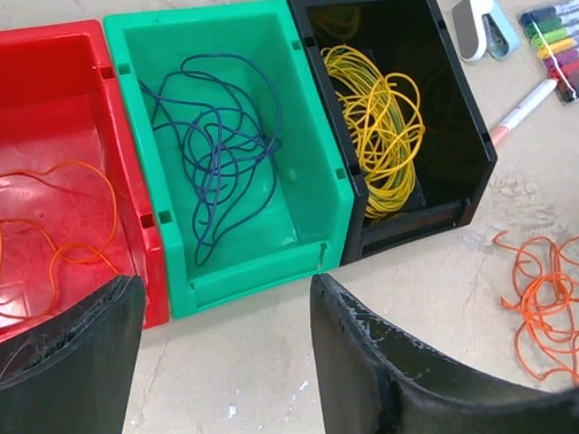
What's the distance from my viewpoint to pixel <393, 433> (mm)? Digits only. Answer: 69
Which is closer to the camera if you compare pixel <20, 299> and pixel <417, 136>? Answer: pixel <20, 299>
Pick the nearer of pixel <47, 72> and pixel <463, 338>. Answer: pixel <47, 72>
